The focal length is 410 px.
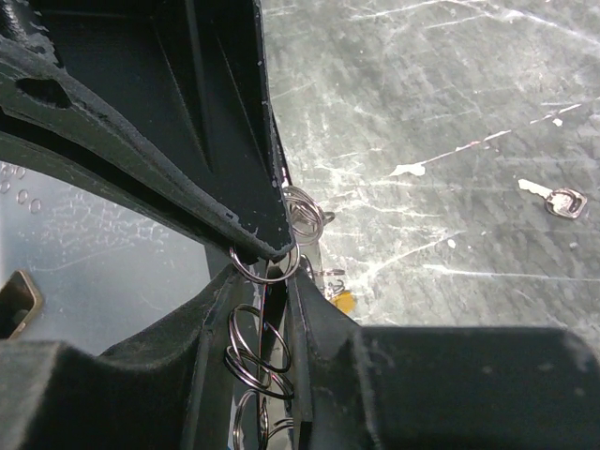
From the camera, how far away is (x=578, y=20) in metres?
0.383

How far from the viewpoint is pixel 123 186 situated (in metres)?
0.107

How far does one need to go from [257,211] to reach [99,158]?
1.81 inches

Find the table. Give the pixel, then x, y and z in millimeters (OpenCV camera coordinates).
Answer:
(564, 201), at (227, -21, 357)

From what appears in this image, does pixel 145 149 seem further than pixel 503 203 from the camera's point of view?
No

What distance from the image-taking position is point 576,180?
14.09 inches

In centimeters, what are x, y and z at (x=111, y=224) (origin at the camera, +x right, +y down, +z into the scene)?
(-25.4, -0.1, 53.2)

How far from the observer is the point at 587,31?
14.90 inches

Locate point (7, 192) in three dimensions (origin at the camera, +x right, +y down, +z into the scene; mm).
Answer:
(-469, -52, 626)

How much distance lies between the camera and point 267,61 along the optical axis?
49.8cm

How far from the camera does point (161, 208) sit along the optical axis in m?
0.113

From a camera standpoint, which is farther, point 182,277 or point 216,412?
point 182,277

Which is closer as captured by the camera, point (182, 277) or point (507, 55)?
point (507, 55)

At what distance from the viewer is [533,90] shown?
384 millimetres

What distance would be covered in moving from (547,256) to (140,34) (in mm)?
364

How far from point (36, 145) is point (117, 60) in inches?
1.12

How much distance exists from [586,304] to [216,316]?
350mm

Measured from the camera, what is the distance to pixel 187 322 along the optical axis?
0.297 ft
